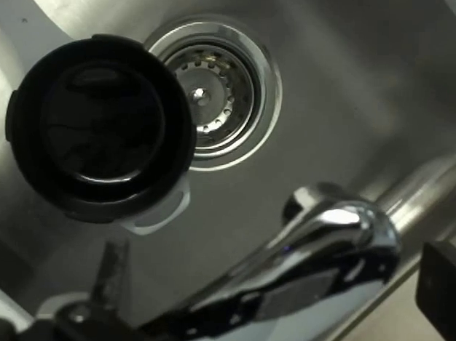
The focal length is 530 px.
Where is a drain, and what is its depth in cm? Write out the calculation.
Location: (221, 64)
Endpoints: (197, 18), (247, 156)
Size in the image = sqrt((247 - 197)**2 + (156 - 18)**2) = 147 px
Physical size ~ 11.4 cm
Depth = focal length * physical size / size in the image = 530 * 11.4 / 147 = 41.1 cm
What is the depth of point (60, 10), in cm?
38.3
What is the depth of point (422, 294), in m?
0.16
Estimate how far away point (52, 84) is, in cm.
32.7
